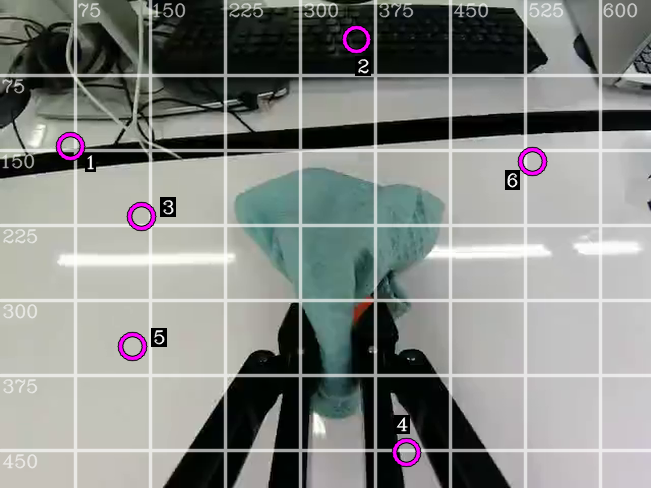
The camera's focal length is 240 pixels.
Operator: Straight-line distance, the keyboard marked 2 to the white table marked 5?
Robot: 0.381 m
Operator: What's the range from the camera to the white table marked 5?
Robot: 0.206 m
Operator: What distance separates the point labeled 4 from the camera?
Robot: 0.171 m
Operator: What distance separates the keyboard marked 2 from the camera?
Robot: 0.268 m
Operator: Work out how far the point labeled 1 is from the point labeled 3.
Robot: 0.153 m
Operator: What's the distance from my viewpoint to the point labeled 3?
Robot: 0.251 m
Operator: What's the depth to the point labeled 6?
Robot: 0.247 m
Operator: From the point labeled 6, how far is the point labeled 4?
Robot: 0.292 m
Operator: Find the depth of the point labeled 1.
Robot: 0.283 m
